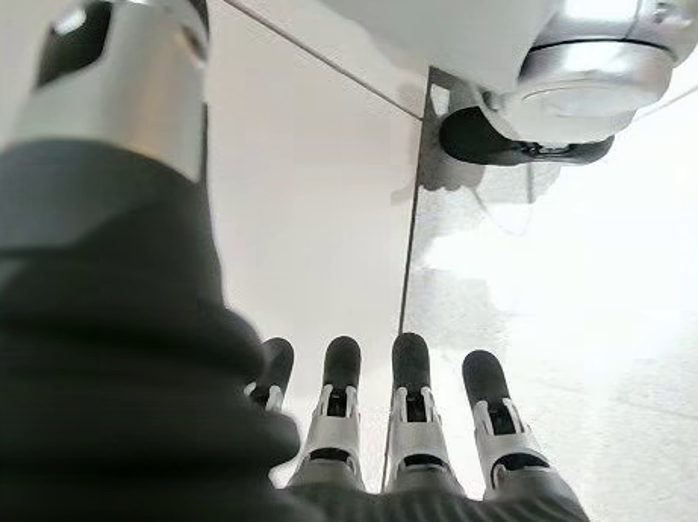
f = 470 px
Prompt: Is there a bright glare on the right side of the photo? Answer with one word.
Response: Yes

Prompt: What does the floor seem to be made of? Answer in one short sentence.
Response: The floor seems to be made of smooth tiles.

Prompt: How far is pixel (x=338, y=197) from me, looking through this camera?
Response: Maybe 40.0 cm.

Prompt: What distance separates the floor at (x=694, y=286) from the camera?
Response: Approximately 54.8 cm.

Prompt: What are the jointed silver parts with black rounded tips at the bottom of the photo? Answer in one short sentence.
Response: They are the fingers of a robot hand.

